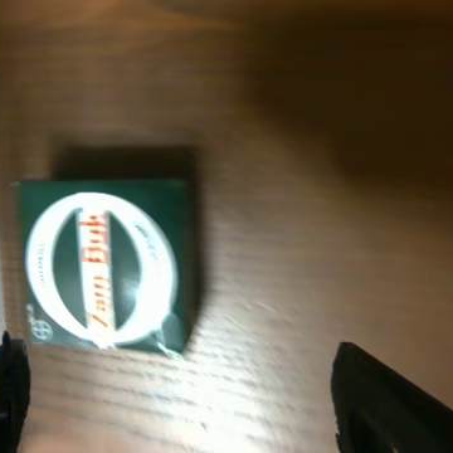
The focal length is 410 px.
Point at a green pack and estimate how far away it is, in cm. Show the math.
Position in the image: (106, 228)
Endpoints: (104, 182), (107, 348)
Apparent span = √((107 − 104)² + (348 − 182)²) = 166 px
Actual span ≈ 6.1 cm
Depth = focal length × actual span / apparent span = 410 × 6.1 / 166 = 15.1 cm
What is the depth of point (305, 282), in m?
0.154
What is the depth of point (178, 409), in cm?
17.7
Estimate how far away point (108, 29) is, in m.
0.153
